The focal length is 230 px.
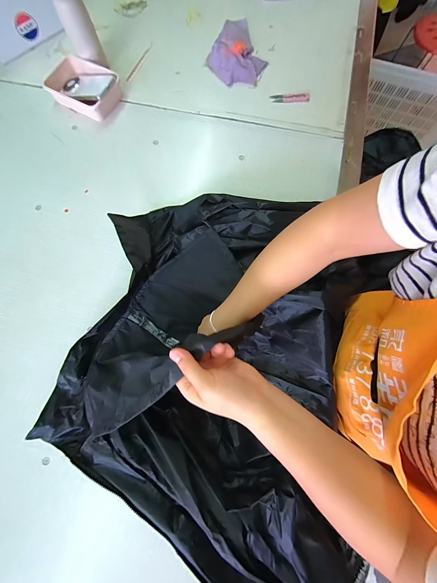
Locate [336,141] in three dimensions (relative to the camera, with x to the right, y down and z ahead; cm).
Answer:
(29.6, -37.4, 58.1)

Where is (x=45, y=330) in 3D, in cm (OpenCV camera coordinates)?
(-36.3, 8.2, 48.6)

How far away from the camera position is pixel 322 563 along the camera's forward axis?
0.341 metres

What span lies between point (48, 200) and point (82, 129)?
0.217m

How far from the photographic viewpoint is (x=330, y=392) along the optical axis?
0.394 metres

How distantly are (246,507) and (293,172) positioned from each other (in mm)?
657

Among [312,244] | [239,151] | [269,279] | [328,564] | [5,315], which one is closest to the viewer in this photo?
[312,244]

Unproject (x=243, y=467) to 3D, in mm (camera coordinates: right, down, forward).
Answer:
(41, 293, 388)

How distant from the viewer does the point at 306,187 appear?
0.549 m

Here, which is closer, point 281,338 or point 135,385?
point 135,385

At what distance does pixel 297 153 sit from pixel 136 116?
0.430 m

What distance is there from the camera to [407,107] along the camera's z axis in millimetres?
1340

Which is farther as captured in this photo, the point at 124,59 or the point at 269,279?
the point at 124,59

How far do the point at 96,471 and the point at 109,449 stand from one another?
0.041 m

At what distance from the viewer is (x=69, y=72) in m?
0.608

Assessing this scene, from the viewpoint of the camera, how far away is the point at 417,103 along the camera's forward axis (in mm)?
1316

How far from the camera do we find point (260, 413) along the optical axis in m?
0.229

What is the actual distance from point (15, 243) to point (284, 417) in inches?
25.74

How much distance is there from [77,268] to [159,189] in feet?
0.870

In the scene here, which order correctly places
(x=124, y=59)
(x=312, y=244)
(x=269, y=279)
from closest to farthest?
(x=312, y=244), (x=269, y=279), (x=124, y=59)

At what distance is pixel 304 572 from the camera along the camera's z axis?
0.319 m

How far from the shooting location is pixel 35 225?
543 mm

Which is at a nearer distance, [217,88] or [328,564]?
[328,564]
